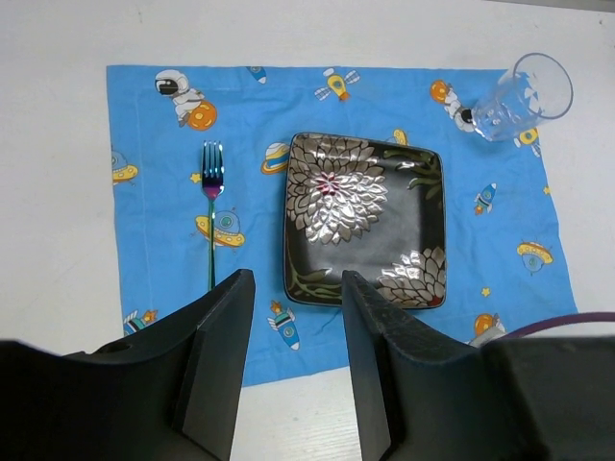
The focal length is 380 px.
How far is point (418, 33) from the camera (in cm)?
51.3
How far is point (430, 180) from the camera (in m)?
0.46
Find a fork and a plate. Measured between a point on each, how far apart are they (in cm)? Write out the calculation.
Fork: at (212, 170), depth ≈ 41.2 cm
Plate: at (366, 199), depth ≈ 44.9 cm
Gap across the image ≈ 17.6 cm
Depth gap = 44.9 − 41.2 = 3.7 cm
Total distance = √(gap across the image² + depth gap²) = √(17.6² + 3.7²) = 18.0 cm
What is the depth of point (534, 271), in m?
0.49
